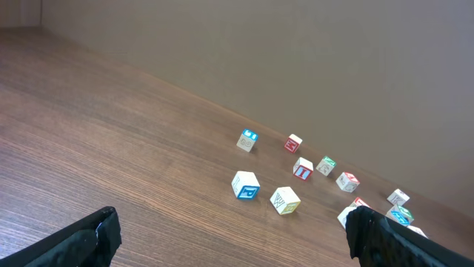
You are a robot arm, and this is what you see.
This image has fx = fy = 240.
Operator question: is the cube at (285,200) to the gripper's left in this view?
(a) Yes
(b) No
b

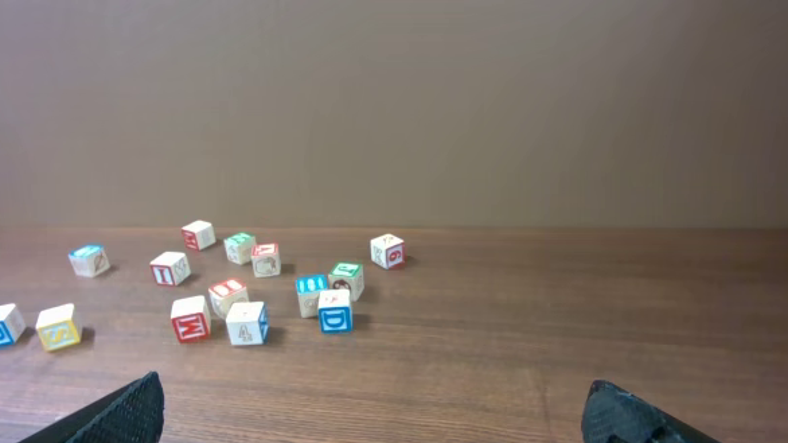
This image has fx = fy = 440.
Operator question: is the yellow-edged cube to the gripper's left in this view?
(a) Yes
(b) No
a

